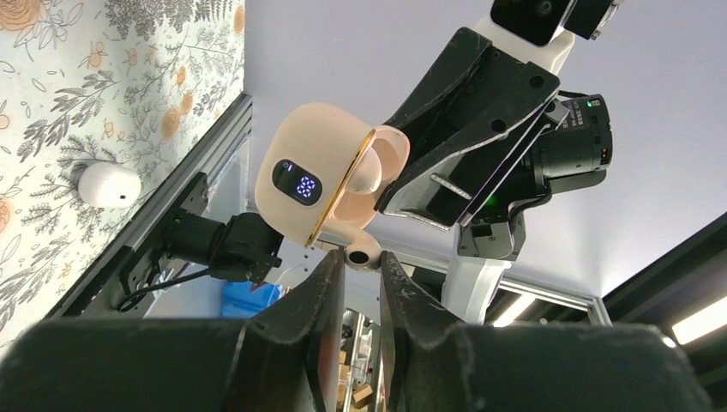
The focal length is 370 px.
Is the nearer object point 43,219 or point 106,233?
point 43,219

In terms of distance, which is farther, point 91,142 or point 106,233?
point 106,233

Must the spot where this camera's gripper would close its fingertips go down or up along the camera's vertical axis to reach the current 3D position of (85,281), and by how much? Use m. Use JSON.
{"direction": "down", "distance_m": 0.051}

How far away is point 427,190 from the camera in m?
0.189

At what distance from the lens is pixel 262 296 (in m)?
0.856

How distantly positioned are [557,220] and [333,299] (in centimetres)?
81.7

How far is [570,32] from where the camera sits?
0.211 metres

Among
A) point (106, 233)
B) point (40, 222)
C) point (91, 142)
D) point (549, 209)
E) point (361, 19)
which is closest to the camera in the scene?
point (40, 222)

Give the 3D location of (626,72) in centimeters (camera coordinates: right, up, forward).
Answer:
(40.8, 21.4, 57.0)

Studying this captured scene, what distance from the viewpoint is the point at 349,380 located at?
391.0 centimetres

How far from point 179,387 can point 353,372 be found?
4.311 meters

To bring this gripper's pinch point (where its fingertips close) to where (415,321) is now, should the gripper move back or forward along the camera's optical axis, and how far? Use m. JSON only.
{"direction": "back", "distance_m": 0.073}

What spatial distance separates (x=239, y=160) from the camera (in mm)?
725

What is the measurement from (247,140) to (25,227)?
501 millimetres

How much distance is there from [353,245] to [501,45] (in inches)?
6.39

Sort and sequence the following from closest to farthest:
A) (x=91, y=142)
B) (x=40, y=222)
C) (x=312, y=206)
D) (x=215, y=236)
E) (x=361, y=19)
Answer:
(x=312, y=206), (x=40, y=222), (x=91, y=142), (x=215, y=236), (x=361, y=19)

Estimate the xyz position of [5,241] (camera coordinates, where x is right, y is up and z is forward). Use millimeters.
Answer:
(-251, -22, 255)

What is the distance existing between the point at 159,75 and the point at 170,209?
0.555 feet

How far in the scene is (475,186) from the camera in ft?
0.692

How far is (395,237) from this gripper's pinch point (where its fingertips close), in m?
0.757

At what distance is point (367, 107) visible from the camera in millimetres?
688

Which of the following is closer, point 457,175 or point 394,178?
point 394,178

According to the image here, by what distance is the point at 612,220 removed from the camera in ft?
2.525

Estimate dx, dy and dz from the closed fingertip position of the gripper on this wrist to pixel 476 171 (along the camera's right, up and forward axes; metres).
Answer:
(0.065, 0.041, 0.060)

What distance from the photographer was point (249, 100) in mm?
697

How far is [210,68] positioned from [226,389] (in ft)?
1.785

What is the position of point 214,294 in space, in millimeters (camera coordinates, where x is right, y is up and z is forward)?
(-330, -186, 805)
